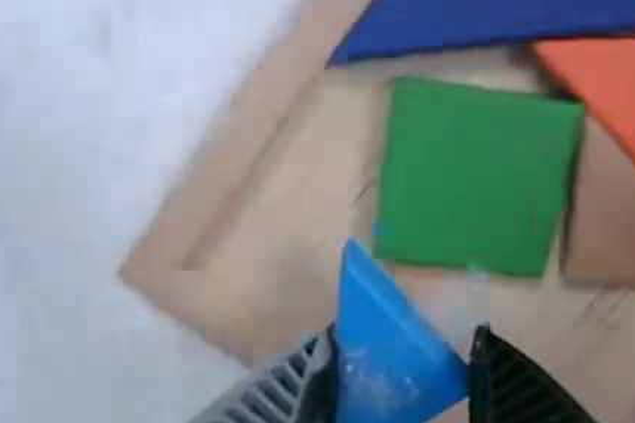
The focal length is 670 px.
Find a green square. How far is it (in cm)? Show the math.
Position in the image: (478, 176)
Endpoints: (380, 167), (571, 192)
Size in the image = √((571 − 380)² + (192 − 167)²) = 193 px
Physical size ≈ 3.9 cm
Distance from the camera = focal length × physical size ÷ size in the image = 670 × 3.9 ÷ 193 = 13.5 cm
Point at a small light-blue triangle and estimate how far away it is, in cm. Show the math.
Position in the image: (385, 360)
Endpoints: (334, 358), (463, 362)
Size in the image = √((463 − 334)² + (362 − 358)²) = 129 px
Physical size ≈ 2.2 cm
Distance from the camera = focal length × physical size ÷ size in the image = 670 × 2.2 ÷ 129 = 11.4 cm
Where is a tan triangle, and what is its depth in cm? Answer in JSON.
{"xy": [632, 235], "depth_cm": 13.7}
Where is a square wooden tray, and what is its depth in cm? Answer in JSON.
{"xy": [213, 232], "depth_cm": 14.4}
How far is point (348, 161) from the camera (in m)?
0.138
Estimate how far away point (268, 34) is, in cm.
13.1
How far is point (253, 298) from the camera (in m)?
0.149
